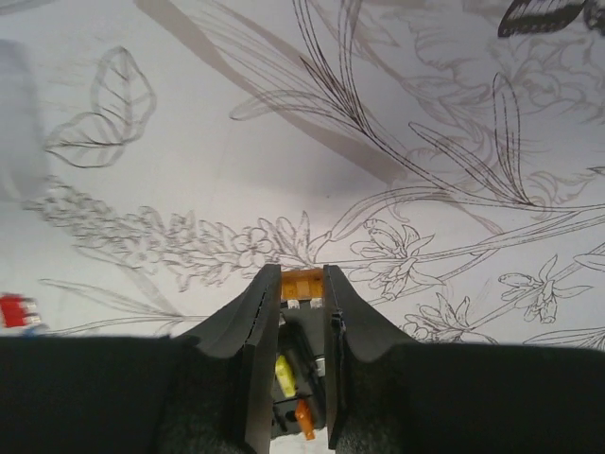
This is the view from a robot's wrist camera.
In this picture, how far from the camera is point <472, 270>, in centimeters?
19.1 cm.
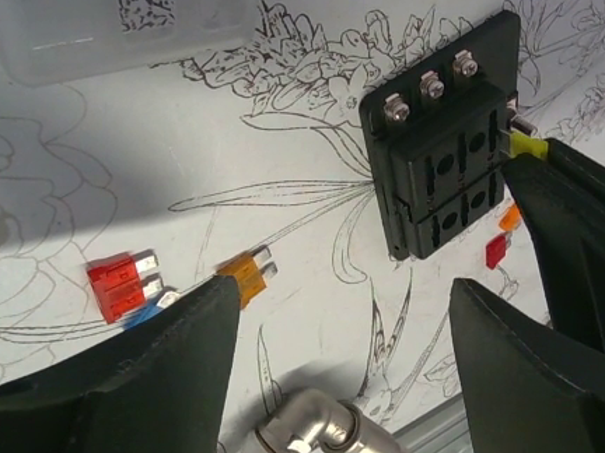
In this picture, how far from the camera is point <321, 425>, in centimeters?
24.3 cm.
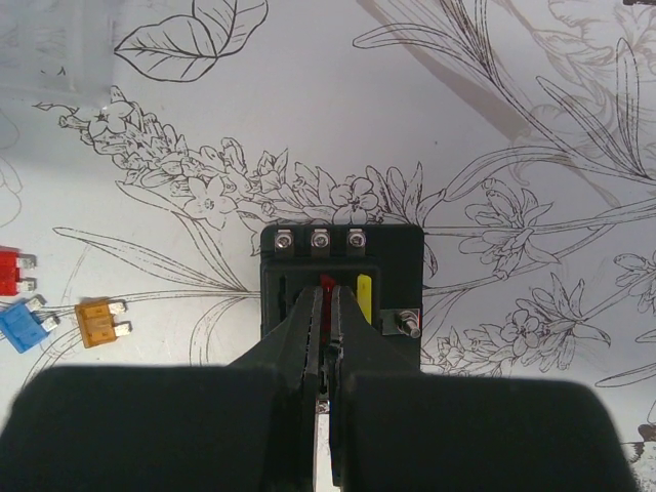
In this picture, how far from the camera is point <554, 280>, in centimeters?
18.9 cm.
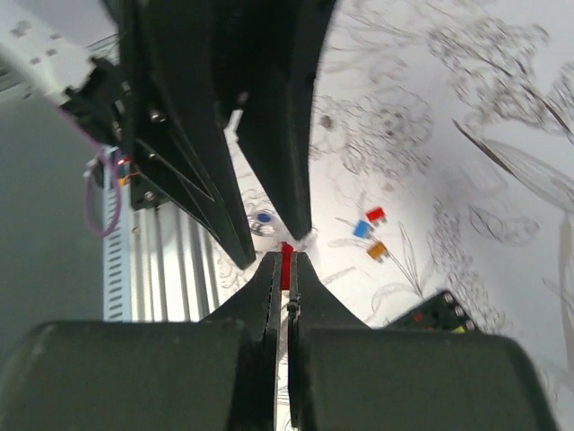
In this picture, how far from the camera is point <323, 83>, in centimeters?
50.7 cm.
